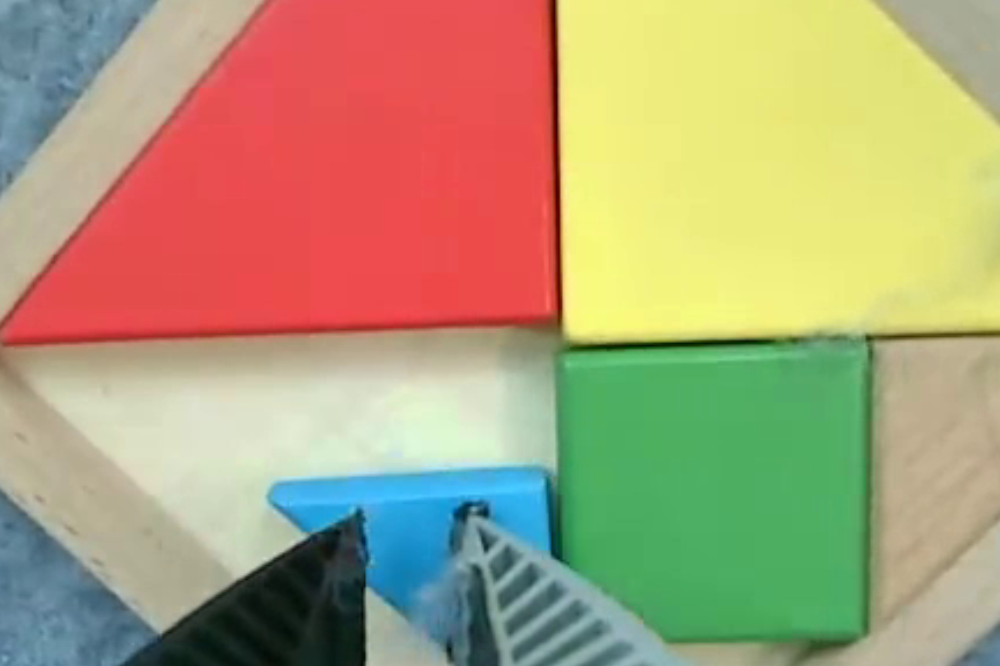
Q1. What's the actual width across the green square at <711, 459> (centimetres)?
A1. I'd say 3.4cm.

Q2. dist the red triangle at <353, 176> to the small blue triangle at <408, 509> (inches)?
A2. The distance is about 1.6in.

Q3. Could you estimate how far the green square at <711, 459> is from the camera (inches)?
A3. 4.7in.

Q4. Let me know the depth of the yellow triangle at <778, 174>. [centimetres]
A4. Its depth is about 11.5cm.

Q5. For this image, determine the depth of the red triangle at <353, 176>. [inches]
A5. That's 4.7in.

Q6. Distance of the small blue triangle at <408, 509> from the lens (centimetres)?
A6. Roughly 12.5cm.

